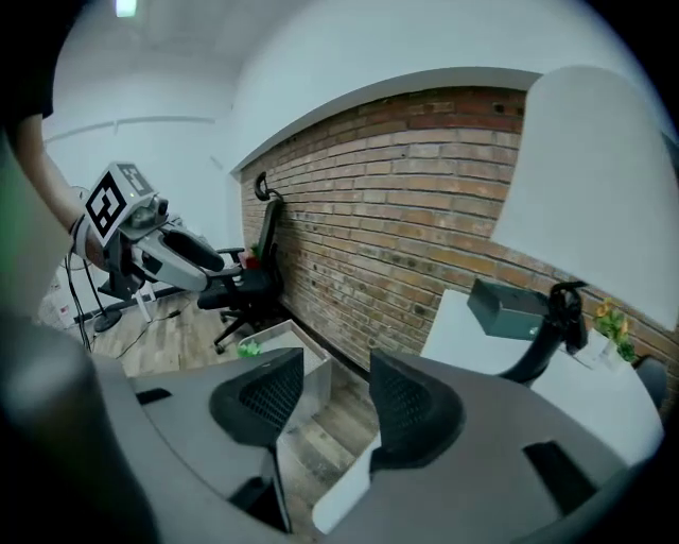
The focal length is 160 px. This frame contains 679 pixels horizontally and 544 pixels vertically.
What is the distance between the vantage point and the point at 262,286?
103.9 cm

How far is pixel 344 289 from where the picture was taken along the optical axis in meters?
0.870

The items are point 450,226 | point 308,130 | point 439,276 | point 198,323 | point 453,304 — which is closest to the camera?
point 453,304

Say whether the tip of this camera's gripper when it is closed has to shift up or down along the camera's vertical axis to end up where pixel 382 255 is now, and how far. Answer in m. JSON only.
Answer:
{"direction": "up", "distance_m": 0.115}

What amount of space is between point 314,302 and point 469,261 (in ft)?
2.997

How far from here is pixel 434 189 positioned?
1.542ft

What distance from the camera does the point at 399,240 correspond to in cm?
60.3

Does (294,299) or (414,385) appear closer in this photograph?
(414,385)

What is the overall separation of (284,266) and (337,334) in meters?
0.679

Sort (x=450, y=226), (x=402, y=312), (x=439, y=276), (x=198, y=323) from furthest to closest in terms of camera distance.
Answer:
(x=198, y=323)
(x=402, y=312)
(x=439, y=276)
(x=450, y=226)

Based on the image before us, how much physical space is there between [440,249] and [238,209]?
7.346 feet

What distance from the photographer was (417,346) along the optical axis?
63.6 cm

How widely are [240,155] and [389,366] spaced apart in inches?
75.92

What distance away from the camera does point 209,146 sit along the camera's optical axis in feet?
4.562

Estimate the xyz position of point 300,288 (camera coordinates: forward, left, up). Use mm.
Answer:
(1179, 265, -136)

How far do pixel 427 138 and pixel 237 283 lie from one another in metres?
1.333

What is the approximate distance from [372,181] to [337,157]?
248mm

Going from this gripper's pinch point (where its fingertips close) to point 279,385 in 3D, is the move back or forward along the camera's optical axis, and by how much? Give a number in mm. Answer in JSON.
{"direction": "back", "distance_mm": 36}

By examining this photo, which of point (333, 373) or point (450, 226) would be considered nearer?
point (450, 226)

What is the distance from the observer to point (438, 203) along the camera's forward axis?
1.552ft

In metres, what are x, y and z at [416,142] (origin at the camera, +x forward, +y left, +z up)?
(0.460, -0.289, 0.460)

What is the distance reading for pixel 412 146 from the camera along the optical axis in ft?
1.553

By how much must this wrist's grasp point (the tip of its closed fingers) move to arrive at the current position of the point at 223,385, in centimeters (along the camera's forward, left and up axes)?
(-6.2, 3.5, 1.1)

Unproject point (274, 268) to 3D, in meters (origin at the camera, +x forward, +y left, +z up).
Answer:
(1.107, 0.443, 0.013)

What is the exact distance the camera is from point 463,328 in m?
0.294

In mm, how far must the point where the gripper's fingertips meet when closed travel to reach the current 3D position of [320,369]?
603

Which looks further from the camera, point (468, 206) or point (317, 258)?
point (317, 258)
